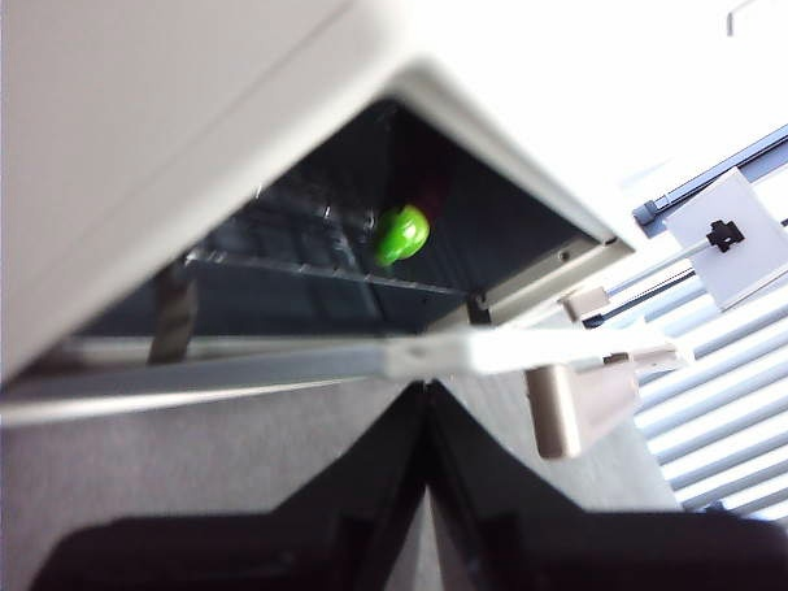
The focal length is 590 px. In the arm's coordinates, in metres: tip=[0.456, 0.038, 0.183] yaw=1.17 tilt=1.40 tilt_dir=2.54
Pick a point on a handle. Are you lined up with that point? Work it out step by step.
Handle: pixel (573, 403)
Going straight down, the gripper lands at: (430, 421)
Gap right in the image: about 0.057 m
Gap up in the image: about 0.042 m
Image right, in the arm's axes = (cos(yaw), sin(yaw)) = (cos(1.17), sin(1.17)) = (0.390, 0.921)
Image up, in the arm's axes = (-sin(yaw), cos(yaw)) = (-0.921, 0.390)
Move = gap right * image right + gap up * image up = 0.057 * (0.390, 0.921) + 0.042 * (-0.921, 0.390) = (-0.016, 0.069) m
New position = tip + move = (0.456, 0.038) + (-0.016, 0.069) = (0.440, 0.107) m
Length of the move = sqrt((-0.016)^2 + 0.069^2) = 0.071 m
Lined up (within 0.02 m)? 0.071 >= 0.02, so no
